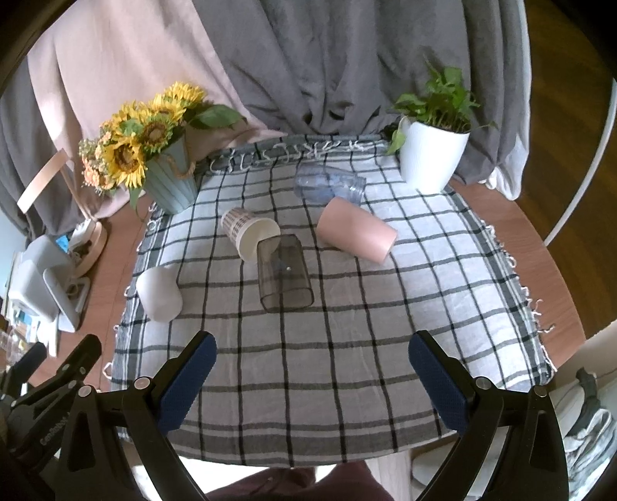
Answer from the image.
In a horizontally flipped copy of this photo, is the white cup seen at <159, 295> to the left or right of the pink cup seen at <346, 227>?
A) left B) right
B
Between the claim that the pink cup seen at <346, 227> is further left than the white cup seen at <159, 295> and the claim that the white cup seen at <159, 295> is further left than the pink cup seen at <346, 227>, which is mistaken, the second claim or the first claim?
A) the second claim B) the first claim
B
